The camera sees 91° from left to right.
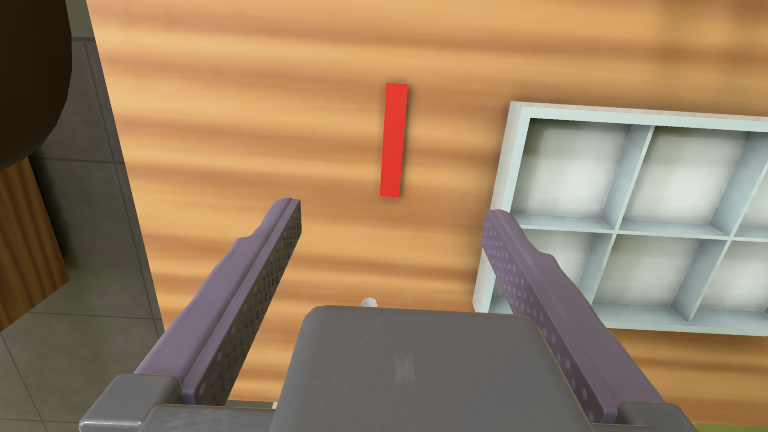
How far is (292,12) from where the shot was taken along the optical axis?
0.866 feet

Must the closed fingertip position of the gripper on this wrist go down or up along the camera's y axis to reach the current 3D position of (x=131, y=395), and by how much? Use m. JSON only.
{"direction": "down", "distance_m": 0.030}

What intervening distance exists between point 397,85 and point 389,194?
87 mm

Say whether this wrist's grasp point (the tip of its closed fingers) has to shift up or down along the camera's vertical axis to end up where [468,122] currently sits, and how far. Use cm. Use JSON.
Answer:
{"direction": "up", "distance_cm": 7.5}

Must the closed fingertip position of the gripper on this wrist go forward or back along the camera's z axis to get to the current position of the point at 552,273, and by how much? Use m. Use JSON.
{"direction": "back", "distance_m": 0.049}

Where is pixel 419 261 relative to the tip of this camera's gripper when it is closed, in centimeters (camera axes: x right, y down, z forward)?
(2.9, 4.0, 17.9)

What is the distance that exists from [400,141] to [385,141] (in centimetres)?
1.2

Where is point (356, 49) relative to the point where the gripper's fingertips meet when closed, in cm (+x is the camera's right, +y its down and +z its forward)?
(-2.4, -12.3, 10.5)

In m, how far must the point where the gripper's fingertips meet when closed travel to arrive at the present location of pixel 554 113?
0.16

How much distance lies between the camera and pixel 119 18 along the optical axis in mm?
267

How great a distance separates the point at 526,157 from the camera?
0.30 metres

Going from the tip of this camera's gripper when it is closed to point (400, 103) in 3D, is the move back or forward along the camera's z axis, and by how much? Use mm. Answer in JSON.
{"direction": "forward", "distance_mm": 117}

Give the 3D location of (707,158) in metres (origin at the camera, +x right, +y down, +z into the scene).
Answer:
(0.257, -0.046, 0.299)

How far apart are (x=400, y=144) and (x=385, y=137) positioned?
0.01 metres

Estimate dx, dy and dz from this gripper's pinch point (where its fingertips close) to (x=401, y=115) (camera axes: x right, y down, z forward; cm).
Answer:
(1.0, -7.9, 12.0)

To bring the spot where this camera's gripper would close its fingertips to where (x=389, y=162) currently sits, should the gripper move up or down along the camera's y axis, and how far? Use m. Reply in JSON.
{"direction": "up", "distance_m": 0.045}

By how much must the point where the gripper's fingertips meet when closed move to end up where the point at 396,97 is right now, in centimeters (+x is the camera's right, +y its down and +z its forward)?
(0.6, -9.1, 11.5)

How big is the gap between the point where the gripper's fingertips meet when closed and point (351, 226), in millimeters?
168

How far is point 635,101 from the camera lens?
287 mm

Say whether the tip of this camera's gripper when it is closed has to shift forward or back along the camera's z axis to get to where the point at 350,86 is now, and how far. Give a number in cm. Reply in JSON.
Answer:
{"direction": "forward", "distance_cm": 11.6}
